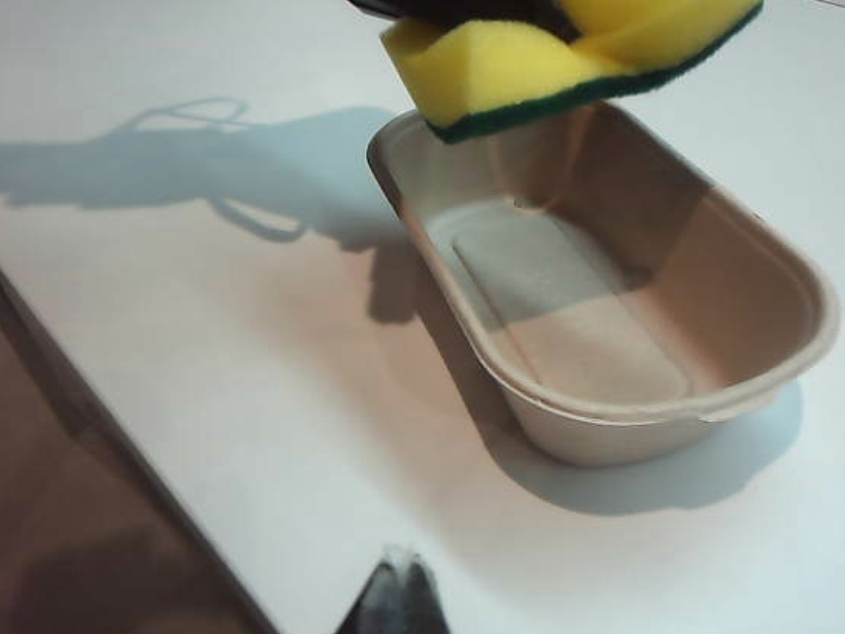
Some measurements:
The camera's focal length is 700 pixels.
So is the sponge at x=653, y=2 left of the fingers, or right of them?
right
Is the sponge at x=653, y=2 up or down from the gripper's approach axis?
up
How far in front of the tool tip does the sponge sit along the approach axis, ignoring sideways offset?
approximately 15.7 centimetres
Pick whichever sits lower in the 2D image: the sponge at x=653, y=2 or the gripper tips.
the gripper tips
